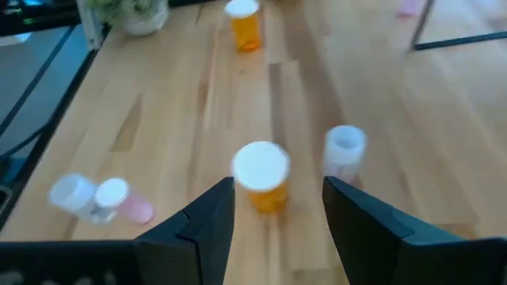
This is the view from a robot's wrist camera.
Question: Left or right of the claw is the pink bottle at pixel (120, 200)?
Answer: left

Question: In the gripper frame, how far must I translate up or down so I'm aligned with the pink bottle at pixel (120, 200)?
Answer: 6.8 centimetres down

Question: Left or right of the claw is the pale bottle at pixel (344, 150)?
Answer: right

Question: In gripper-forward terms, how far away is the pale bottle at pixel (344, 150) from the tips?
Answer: 10.2 centimetres

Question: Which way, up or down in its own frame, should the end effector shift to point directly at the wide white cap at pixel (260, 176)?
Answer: down

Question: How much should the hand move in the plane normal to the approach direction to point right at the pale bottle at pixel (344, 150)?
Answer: 6.0 centimetres to the right, 2.5 centimetres down

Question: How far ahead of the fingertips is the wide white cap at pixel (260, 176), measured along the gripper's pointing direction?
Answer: 8.8 centimetres

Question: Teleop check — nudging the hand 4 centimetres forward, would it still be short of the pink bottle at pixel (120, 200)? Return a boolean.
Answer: true

